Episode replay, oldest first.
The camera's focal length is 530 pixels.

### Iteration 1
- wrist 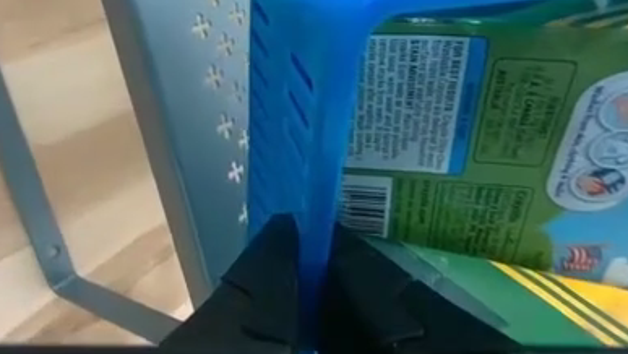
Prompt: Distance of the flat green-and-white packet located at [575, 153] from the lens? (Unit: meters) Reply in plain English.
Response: The camera is 0.114 m from the flat green-and-white packet located at [575, 153].


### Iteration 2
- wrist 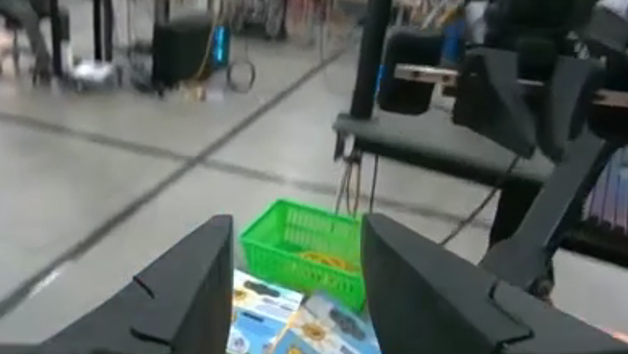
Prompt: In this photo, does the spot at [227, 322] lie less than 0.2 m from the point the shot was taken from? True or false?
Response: true


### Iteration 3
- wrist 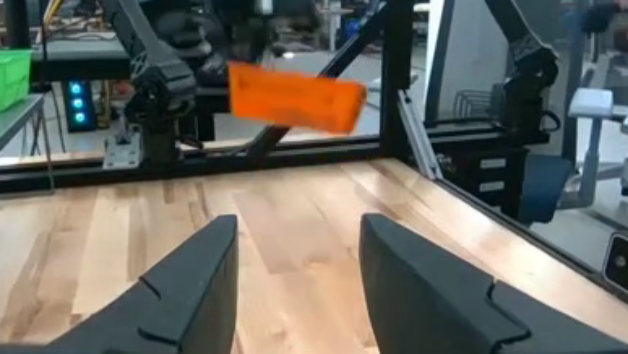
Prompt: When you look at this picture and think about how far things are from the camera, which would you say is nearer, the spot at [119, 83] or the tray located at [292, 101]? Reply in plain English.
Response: The tray located at [292, 101] is closer.


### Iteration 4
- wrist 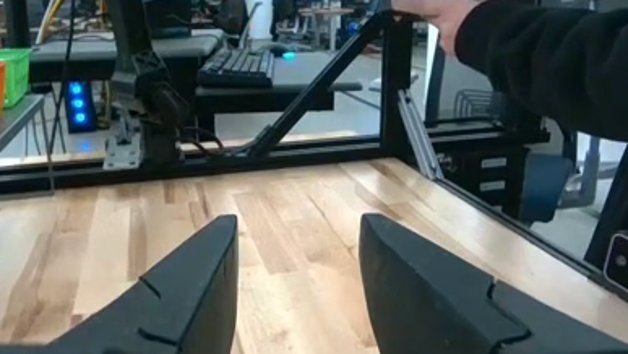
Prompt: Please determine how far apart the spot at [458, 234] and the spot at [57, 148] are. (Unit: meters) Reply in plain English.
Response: ~0.788 m

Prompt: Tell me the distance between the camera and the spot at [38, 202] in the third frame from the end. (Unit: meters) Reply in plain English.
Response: About 2.593 m.

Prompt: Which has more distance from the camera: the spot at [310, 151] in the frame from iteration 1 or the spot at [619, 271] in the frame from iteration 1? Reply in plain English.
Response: Looks like the spot at [619, 271] in the frame from iteration 1.

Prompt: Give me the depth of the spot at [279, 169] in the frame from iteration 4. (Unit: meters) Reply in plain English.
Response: I'd say 0.778 m.

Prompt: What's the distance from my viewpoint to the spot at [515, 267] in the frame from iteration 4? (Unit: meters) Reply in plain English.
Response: It's about 0.514 m away.

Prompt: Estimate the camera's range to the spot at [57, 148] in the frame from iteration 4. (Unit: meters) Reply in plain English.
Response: I'd say 0.993 m.

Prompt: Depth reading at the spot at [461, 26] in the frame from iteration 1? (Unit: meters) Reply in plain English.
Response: Depth: 0.100 m.

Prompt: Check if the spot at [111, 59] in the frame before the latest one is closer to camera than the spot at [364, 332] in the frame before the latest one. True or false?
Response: false

